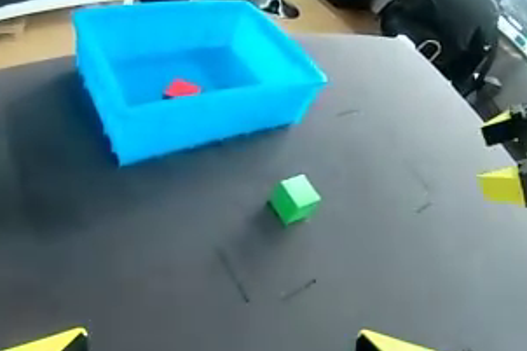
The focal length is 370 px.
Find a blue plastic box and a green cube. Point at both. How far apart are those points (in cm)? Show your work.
Blue plastic box: pixel (117, 44), depth ≈ 37.6 cm
Green cube: pixel (295, 198), depth ≈ 31.5 cm
Gap in the image plane ≈ 25.1 cm
Depth gap = 37.6 − 31.5 = 6.1 cm
Straight-line distance = √(gap in the image plane² + depth gap²) = √(25.1² + 6.1²) = 25.8 cm
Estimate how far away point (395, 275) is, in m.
0.333
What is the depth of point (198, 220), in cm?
31.0
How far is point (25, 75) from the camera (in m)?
0.356
